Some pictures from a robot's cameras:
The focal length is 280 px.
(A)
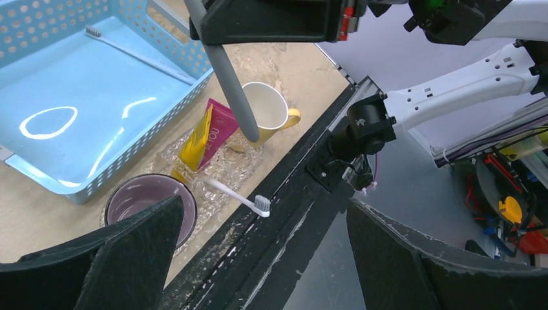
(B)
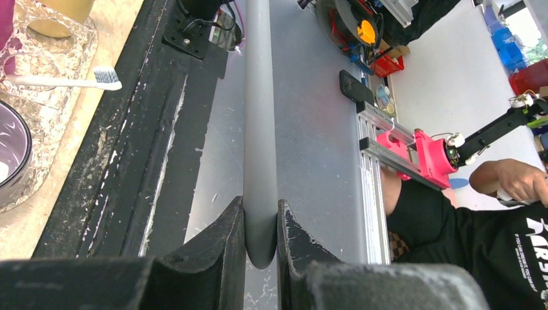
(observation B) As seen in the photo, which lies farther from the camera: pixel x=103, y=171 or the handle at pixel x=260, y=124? pixel x=103, y=171
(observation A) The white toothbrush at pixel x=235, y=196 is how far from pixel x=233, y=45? 0.381 m
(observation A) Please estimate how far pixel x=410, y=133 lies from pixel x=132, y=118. 0.670 m
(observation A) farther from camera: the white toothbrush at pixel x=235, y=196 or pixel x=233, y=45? pixel x=233, y=45
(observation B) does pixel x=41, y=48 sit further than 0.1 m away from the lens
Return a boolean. true
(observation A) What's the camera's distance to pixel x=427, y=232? 0.619 m
